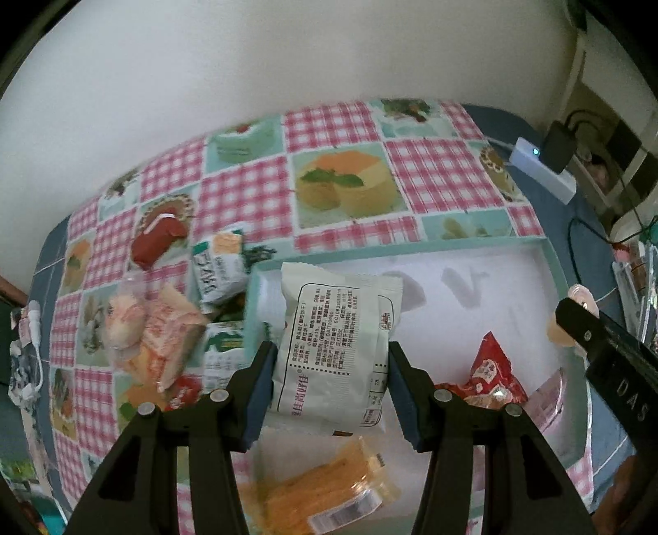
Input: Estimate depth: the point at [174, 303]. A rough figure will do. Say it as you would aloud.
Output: two hundred millimetres
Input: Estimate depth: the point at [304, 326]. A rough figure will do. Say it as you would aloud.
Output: one hundred eleven millimetres
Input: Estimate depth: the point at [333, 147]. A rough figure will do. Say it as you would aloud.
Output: two hundred eighty-six millimetres
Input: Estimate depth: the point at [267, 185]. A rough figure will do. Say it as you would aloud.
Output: two hundred seventy-eight millimetres
